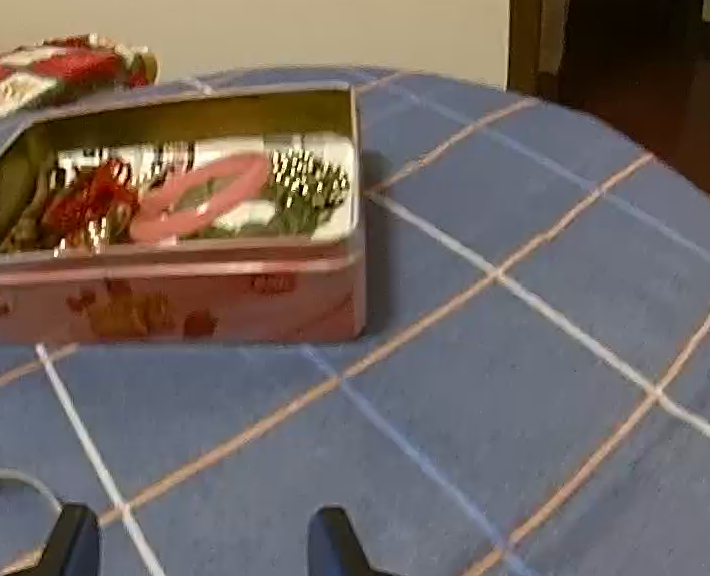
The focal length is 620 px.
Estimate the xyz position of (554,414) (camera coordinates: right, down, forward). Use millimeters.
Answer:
(73, 42, 210)

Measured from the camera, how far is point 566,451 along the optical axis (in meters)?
0.199

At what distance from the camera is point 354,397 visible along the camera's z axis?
219 millimetres

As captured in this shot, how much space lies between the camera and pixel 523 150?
340mm

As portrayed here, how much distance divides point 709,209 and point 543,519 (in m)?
0.213

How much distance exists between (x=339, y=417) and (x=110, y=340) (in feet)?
0.337

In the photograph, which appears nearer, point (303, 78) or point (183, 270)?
point (183, 270)

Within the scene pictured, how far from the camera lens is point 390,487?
0.190 m

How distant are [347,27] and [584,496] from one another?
1.359m

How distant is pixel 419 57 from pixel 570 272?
1.245 m

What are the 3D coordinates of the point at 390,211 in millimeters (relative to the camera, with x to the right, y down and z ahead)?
(19, -38, 308)

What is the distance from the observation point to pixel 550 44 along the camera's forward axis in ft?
6.127

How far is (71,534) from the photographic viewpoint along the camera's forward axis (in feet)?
0.303

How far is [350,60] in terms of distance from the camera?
4.663 ft

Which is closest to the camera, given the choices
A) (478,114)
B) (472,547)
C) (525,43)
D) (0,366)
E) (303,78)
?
(472,547)

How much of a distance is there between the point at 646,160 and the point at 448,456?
0.774 ft

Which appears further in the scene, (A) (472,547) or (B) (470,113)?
(B) (470,113)

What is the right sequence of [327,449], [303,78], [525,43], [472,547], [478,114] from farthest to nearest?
[525,43] → [303,78] → [478,114] → [327,449] → [472,547]

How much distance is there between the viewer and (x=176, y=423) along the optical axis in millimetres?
210

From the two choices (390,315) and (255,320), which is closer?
(255,320)

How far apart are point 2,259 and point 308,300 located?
123mm

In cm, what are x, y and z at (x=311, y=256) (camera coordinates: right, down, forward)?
(-1.5, -1.1, 21.5)

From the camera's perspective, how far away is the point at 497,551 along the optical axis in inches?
6.75
